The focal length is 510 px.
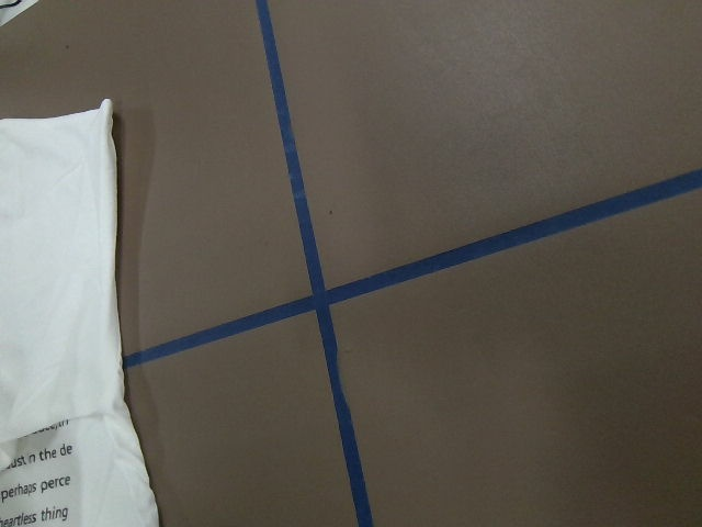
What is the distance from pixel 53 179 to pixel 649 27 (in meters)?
0.482

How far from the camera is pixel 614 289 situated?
0.276 m

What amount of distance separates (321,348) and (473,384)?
0.100 meters

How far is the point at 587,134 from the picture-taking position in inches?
11.62

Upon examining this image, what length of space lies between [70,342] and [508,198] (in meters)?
0.352

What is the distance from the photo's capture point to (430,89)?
339 millimetres

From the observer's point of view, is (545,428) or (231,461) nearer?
(545,428)

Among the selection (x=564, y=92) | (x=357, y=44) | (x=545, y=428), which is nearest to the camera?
(x=545, y=428)

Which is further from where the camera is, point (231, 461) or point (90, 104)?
point (90, 104)

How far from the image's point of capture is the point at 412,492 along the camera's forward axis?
0.971 ft

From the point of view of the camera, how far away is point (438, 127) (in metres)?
0.331

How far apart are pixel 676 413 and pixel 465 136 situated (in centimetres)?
19.4

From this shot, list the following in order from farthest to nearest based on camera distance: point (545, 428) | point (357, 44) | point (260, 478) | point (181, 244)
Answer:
1. point (181, 244)
2. point (357, 44)
3. point (260, 478)
4. point (545, 428)

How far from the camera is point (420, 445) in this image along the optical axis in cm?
29.9

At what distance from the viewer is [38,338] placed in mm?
426

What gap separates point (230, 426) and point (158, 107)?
272mm

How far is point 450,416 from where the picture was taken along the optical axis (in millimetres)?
296

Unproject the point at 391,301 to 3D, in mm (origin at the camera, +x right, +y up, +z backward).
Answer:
(25, -25, -322)

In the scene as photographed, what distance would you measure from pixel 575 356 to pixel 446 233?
0.101 meters

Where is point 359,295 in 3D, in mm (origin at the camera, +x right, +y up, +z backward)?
(4, -22, -331)

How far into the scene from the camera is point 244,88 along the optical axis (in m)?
0.401

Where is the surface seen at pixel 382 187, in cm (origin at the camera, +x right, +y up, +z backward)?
(2.0, 5.0, -33.9)

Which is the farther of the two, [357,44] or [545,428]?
[357,44]
